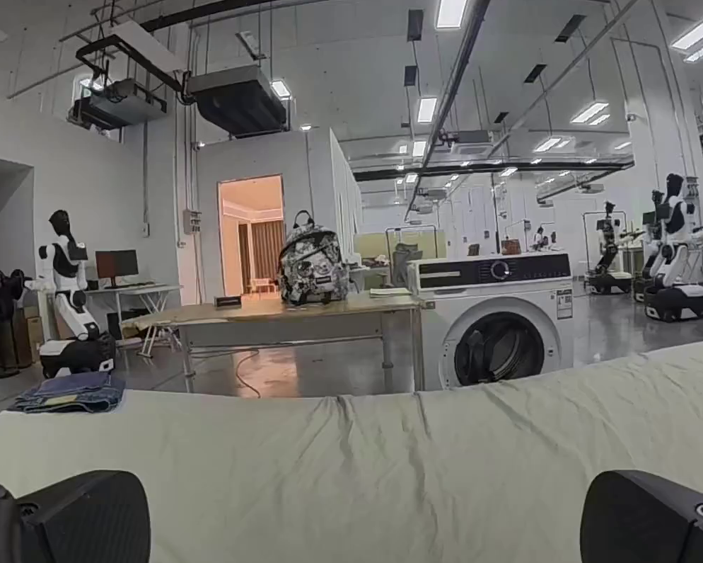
less depth (the spot at column 463, row 197 vs the spot at column 159, row 348)	The spot at column 159, row 348
d(the spot at column 400, row 263, the spot at column 73, row 250)	441 cm
closest between the spot at column 73, row 250 and the spot at column 179, row 40	The spot at column 73, row 250
